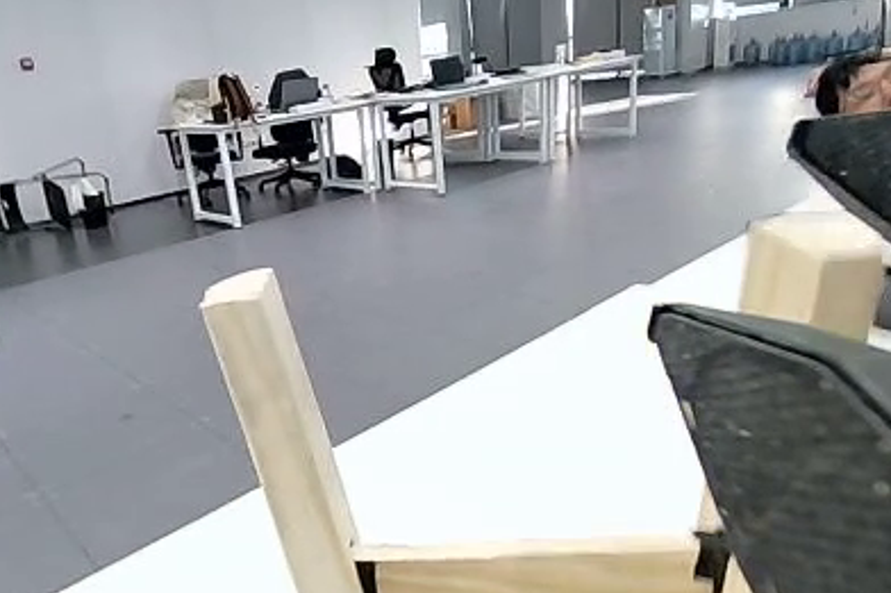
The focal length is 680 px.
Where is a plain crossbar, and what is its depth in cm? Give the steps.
Location: (533, 580)
Edges: (374, 584), (699, 574)
Size in the image = sqrt((699 - 374)^2 + (584 - 574)^2) = 325 px
Physical size ≈ 9.0 cm
Distance from the camera = focal length * physical size / size in the image = 680 * 9.0 / 325 = 18.8 cm
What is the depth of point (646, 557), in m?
0.188
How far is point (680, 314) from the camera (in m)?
0.089
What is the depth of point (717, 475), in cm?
8.2
